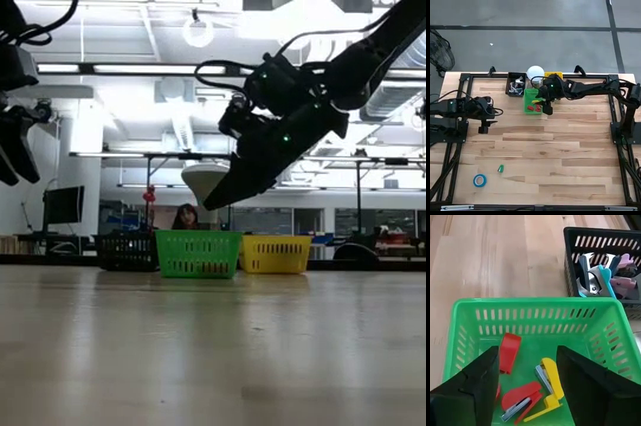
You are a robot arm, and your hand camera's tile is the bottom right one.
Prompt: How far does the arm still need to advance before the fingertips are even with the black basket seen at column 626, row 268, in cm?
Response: Still 16.5 cm.

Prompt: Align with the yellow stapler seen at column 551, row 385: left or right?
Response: Confirmed: right.

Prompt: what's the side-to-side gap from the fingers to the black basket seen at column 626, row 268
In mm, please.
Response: Just about 139 mm right.

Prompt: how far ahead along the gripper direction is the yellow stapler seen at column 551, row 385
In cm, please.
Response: About 4.5 cm, forward only.

